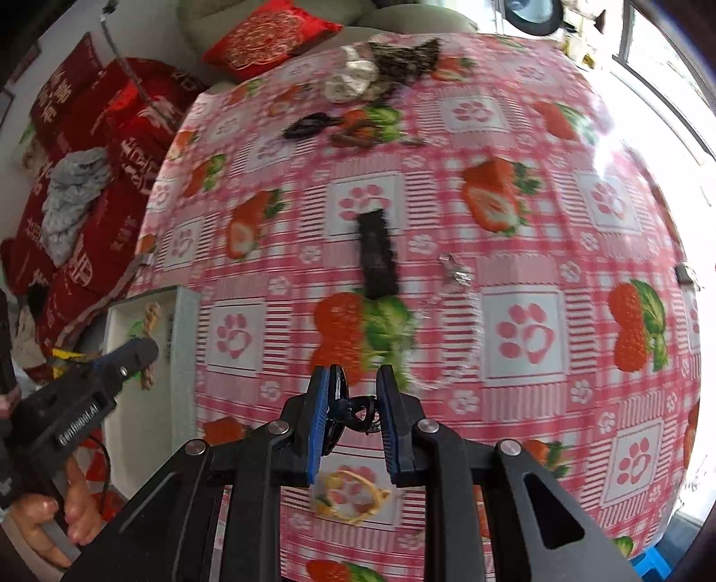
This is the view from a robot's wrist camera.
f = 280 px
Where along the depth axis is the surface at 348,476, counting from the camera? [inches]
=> 7.3 inches
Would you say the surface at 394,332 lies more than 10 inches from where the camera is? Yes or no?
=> no
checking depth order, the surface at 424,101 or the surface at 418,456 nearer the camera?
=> the surface at 418,456
